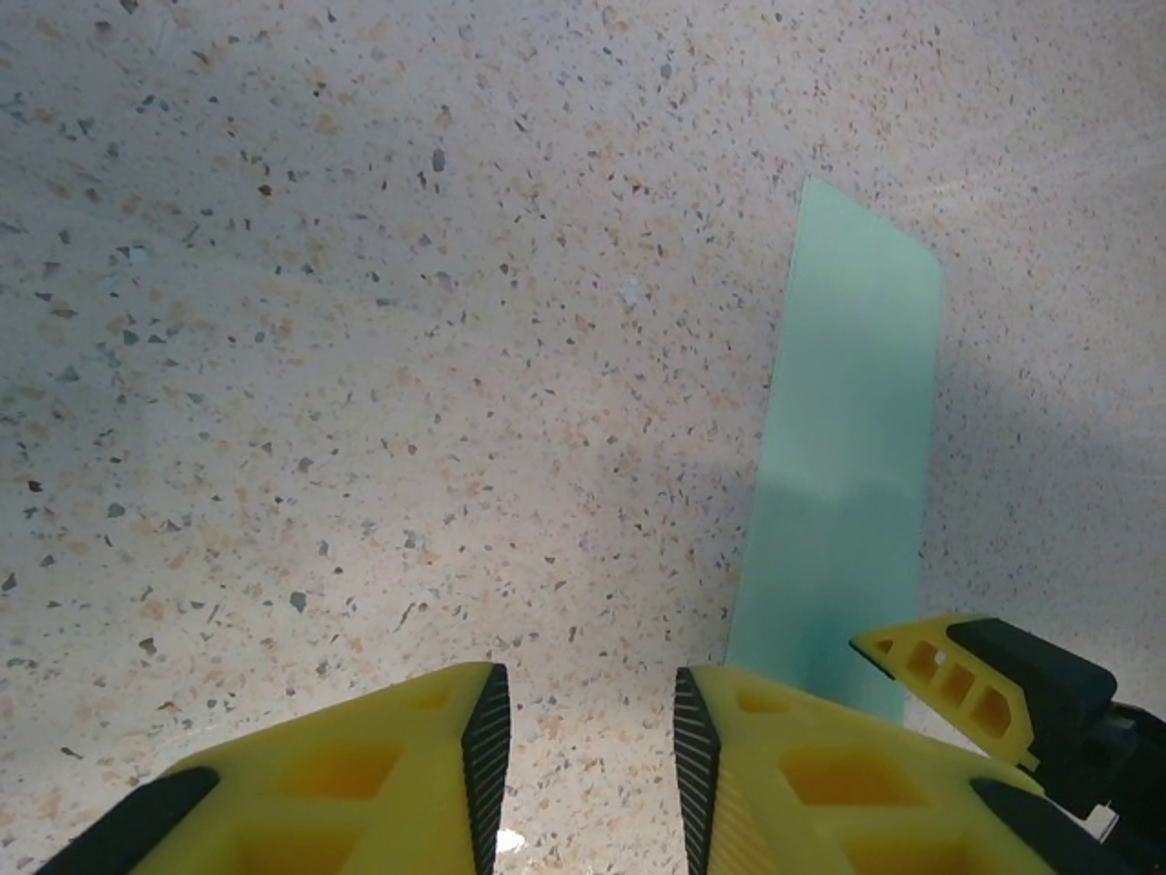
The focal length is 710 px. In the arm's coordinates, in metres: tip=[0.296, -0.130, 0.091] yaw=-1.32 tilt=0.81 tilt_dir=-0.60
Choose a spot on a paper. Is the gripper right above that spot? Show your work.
Paper: pixel (848, 440)
Spot straight below the gripper: (368, 597)
Offset right in the image ≈ 0.181 m
Offset up in the image ≈ 0.037 m
Image right, in the arm's axes = (cos(yaw), sin(yaw)) = (cos(-1.32), sin(-1.32)) = (0.248, -0.969)
Image up, in the arm's axes = (-sin(yaw), cos(yaw)) = (0.969, 0.248)
Move = offset right × image right + offset up × image up = 0.181 × (0.248, -0.969) + 0.037 × (0.969, 0.248) = (0.081, -0.166) m
New position = tip + move = (0.296, -0.130) + (0.081, -0.166) = (0.377, -0.296) m
Length of the move = √(0.081² + (-0.166)²) = 0.185 m
Lined up (within 0.02 m)? 0.185 ≥ 0.02, so no
